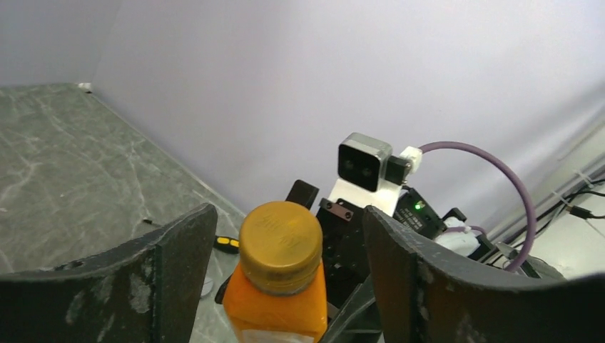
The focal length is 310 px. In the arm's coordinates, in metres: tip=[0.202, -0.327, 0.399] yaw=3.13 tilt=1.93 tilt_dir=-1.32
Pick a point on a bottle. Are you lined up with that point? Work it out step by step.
Bottle: pixel (274, 300)
Spot straight below the gripper: (287, 211)
Error right in the picture ≈ 0.018 m (measured in the arm's xy plane; from this camera angle, the point appears left of the landing spot)
Error up in the picture ≈ -0.017 m
Picture right, in the arm's axes = (cos(yaw), sin(yaw)) = (cos(3.13), sin(3.13)) = (-1.000, 0.012)
Picture up, in the arm's axes = (-sin(yaw), cos(yaw)) = (-0.012, -1.000)
Move = error right * picture right + error up * picture up = 0.018 * (-1.000, 0.012) + (-0.017) * (-0.012, -1.000) = (-0.018, 0.017) m
Target = tip + move = (0.202, -0.327) + (-0.018, 0.017) = (0.184, -0.310) m
Distance to move = sqrt((-0.018)^2 + 0.017^2) = 0.025 m
Lined up (within 0.02 m)? 0.025 >= 0.02, so no
